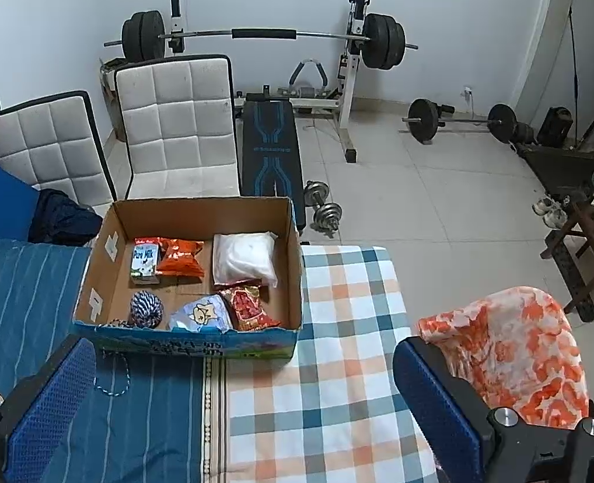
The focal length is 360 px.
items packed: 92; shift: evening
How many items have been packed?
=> 92 items
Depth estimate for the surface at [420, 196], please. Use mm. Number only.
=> 1969
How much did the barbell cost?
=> Can't tell from the photo.
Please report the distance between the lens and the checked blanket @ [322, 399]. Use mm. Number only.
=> 525
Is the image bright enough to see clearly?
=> Yes, the room is evenly lit and most things are easy to make out.
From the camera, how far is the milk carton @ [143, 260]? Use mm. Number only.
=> 606
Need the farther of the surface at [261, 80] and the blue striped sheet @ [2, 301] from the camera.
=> surface at [261, 80]
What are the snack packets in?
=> They are in an open cardboard box.
